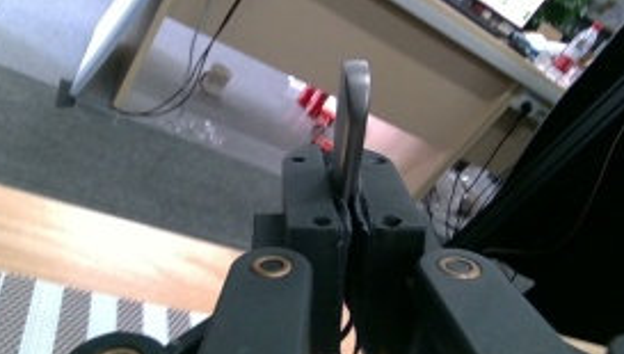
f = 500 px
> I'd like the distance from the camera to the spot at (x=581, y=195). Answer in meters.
1.393 m.
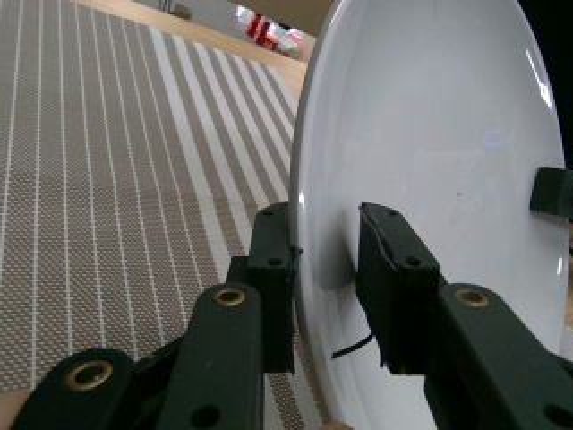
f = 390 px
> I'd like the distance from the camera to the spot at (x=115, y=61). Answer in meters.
0.312 m.
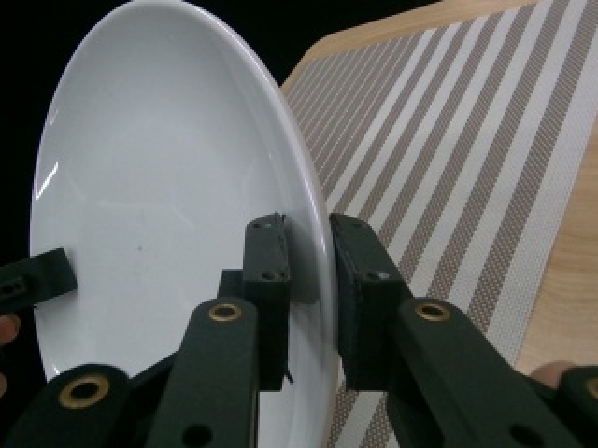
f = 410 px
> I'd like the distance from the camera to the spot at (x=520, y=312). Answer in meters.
0.189 m.
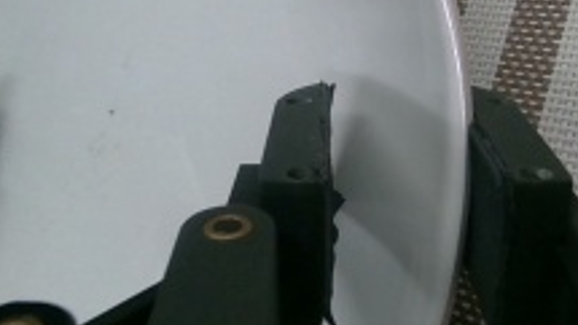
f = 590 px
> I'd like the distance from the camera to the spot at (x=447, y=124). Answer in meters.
0.083 m.
